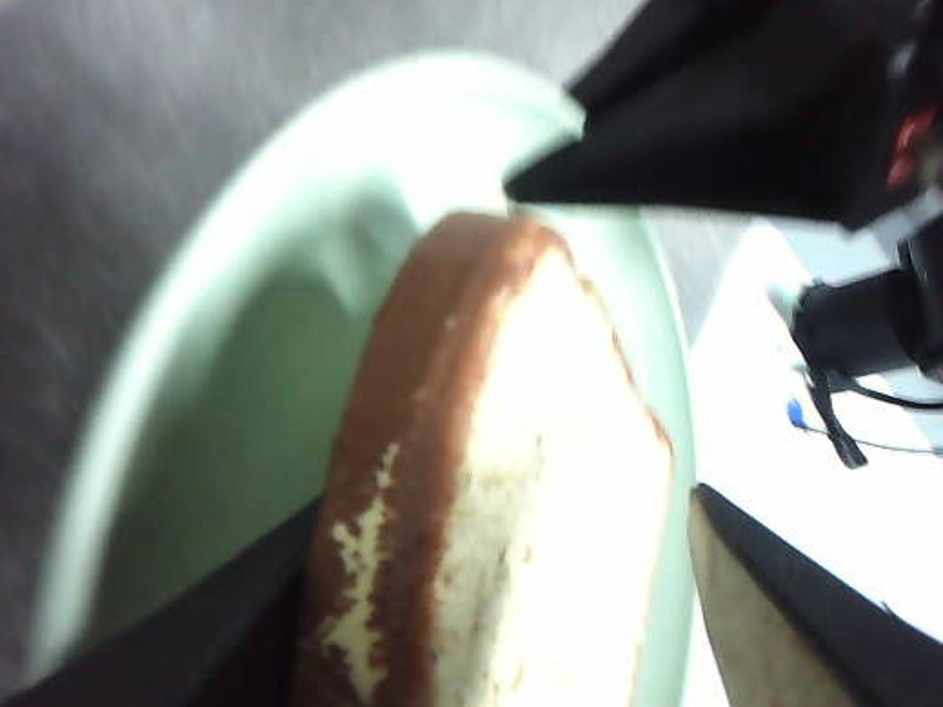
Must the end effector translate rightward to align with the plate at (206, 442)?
No

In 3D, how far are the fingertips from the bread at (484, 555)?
About 1.1 inches straight-line.

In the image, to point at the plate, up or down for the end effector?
Should be up.

